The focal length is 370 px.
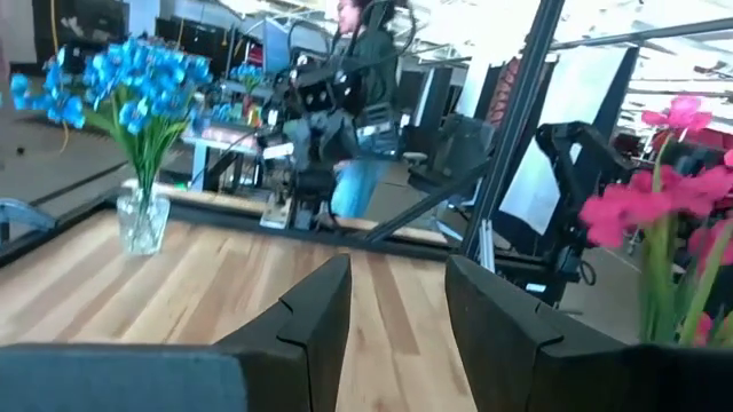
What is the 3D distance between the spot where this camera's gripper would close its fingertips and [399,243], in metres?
0.70

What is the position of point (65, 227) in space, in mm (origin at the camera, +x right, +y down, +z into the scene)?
(-478, 29, 579)

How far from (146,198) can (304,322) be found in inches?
23.35

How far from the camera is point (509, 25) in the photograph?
3968mm

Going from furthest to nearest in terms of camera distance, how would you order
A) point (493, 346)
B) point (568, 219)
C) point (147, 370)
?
1. point (568, 219)
2. point (493, 346)
3. point (147, 370)

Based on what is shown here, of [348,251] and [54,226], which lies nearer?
[54,226]

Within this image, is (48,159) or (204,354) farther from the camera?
(48,159)

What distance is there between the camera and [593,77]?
2299 mm

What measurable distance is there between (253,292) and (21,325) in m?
0.25

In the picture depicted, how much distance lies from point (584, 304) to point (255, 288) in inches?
122.00

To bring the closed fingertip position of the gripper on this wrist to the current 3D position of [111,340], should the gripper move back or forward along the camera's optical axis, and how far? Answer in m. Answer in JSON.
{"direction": "forward", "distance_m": 0.287}

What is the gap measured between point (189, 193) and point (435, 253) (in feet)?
1.83

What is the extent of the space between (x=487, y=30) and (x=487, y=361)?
4642mm

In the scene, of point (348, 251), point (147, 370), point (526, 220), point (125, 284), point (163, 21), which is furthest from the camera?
point (163, 21)

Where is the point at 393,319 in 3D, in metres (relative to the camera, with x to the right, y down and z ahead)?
(0.037, 0.166, 0.555)

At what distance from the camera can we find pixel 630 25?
381.8cm

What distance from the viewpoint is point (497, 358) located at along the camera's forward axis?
74 millimetres

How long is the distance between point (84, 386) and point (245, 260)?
2.031 ft

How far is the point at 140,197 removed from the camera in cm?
55.5

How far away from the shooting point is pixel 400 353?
0.49m

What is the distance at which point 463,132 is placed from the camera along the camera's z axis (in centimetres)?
317.0

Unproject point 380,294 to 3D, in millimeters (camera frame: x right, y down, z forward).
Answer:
(20, 142, 615)

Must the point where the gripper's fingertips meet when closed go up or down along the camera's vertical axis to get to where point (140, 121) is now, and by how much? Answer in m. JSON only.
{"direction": "up", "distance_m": 0.126}

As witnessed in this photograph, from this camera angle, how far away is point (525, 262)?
33.98 inches

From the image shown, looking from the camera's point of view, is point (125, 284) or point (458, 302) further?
point (125, 284)

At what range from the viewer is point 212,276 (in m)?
0.56

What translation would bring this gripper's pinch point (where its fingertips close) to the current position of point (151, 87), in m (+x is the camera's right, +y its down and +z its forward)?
(-0.283, -0.172, 0.352)
